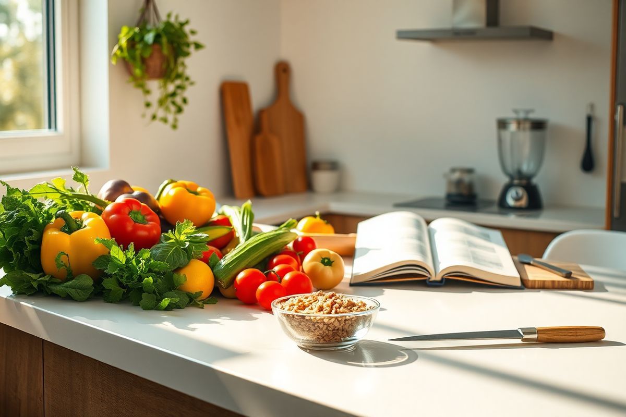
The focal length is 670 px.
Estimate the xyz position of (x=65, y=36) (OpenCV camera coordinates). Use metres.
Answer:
(-0.95, -0.66, 2.59)

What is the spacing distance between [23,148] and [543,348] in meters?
2.10

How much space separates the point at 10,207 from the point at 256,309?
47 centimetres

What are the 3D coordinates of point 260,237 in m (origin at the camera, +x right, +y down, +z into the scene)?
(-0.10, 0.05, 1.26)

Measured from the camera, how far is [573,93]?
2939mm

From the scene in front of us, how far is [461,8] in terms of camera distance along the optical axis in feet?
9.64

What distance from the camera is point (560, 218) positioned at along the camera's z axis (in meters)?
2.63

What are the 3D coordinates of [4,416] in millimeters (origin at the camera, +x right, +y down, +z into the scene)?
(-590, 398, 1289)

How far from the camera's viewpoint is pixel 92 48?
2.61 metres

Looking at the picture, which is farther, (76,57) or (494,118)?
(494,118)

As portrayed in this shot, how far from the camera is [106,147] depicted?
2646mm

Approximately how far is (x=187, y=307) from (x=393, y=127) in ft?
7.81

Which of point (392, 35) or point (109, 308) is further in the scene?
point (392, 35)

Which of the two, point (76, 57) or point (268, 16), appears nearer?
point (76, 57)

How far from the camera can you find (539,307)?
1.20 meters

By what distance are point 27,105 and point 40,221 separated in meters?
1.51

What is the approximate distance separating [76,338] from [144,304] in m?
0.12

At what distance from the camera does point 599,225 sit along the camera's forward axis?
2500 millimetres

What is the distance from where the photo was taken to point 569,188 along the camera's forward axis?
118 inches

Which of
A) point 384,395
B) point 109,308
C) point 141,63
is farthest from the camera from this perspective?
point 141,63

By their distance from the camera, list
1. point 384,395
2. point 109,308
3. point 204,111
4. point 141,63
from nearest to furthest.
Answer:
point 384,395 < point 109,308 < point 141,63 < point 204,111

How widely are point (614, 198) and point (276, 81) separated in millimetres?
1831

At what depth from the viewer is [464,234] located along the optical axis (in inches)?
60.9
